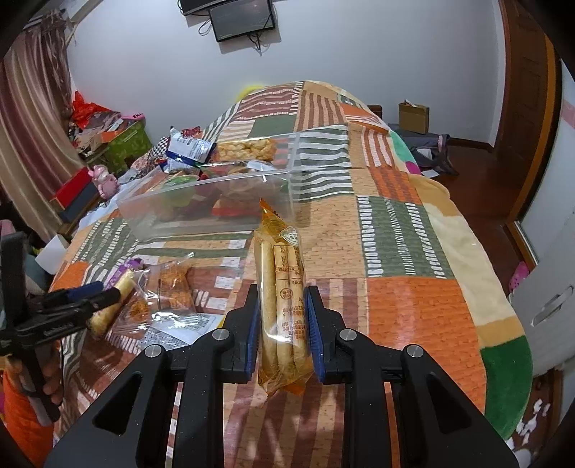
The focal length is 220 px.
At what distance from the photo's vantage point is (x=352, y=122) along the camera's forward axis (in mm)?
414

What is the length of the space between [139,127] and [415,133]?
6.870 feet

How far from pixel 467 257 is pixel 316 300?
222 millimetres

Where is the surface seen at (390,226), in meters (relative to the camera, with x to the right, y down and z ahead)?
(0.121, -0.013, 0.228)

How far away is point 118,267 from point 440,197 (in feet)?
1.642

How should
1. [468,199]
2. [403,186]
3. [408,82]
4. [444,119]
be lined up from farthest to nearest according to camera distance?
[444,119], [408,82], [468,199], [403,186]

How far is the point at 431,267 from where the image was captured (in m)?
0.184

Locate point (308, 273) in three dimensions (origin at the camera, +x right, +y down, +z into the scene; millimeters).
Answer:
(26, 32, 205)

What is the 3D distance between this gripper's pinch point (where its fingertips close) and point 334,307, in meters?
0.065

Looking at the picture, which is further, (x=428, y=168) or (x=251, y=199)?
(x=428, y=168)

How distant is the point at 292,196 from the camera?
0.751 feet

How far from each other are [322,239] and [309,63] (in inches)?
58.57

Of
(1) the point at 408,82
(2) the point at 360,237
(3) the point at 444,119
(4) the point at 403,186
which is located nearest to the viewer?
(2) the point at 360,237

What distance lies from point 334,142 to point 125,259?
16.85 inches

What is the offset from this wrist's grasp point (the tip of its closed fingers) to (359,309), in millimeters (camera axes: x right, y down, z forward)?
(63, 22, 38)

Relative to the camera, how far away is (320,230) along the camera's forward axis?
241 millimetres

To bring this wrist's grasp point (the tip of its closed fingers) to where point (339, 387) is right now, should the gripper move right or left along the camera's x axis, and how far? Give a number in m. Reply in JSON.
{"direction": "right", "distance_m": 0.040}

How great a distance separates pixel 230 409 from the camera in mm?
121

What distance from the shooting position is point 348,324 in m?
0.160

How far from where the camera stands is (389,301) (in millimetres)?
166

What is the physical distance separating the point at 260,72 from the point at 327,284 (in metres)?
1.573

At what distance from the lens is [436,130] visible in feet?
4.424

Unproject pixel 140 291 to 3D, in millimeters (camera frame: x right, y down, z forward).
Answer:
(-137, 51, 181)

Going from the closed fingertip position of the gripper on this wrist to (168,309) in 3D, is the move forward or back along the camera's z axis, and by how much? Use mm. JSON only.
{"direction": "forward", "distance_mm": 31}

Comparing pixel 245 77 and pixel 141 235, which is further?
pixel 245 77

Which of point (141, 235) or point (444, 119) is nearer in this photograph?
point (141, 235)

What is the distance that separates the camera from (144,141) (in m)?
1.491
